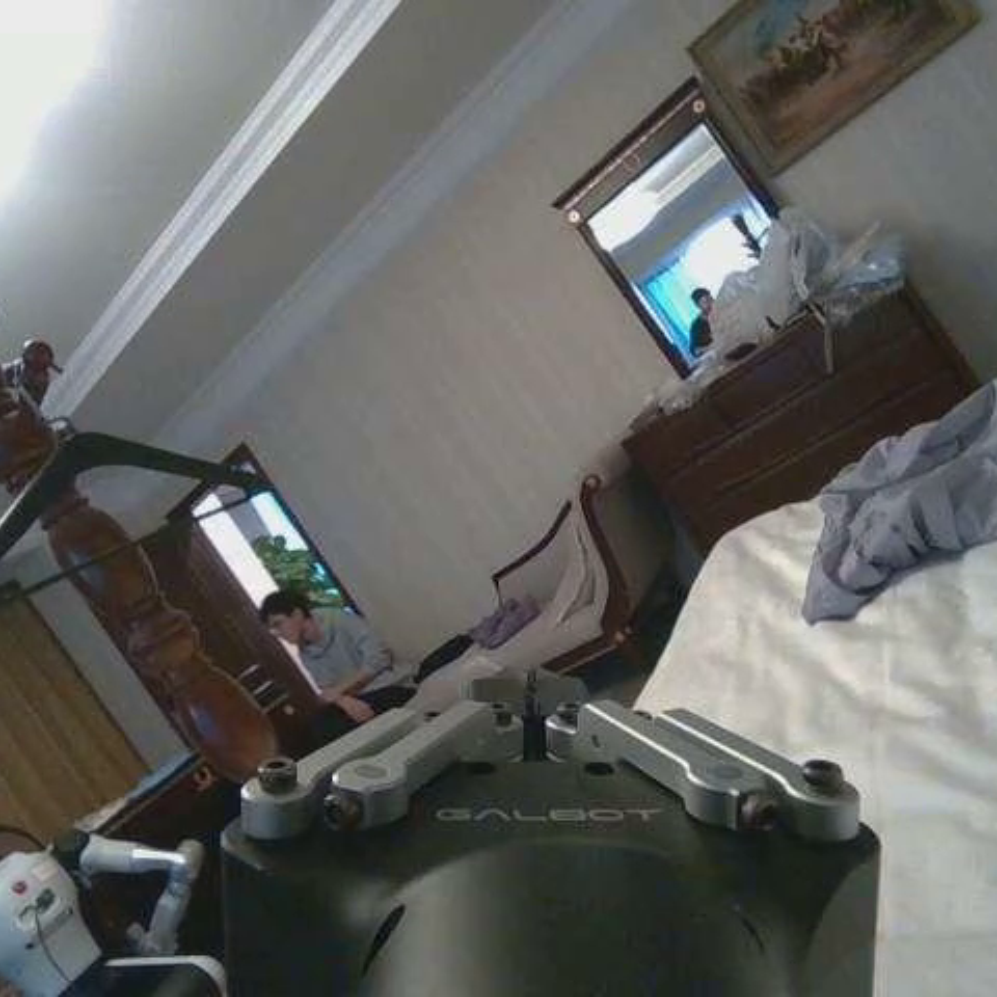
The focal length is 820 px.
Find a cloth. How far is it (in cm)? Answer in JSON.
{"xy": [349, 649], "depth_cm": 397.6}
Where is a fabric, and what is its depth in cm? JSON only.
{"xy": [981, 701], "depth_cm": 68.2}
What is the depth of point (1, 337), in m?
3.202
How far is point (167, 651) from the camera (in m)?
0.915
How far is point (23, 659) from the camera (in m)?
4.974
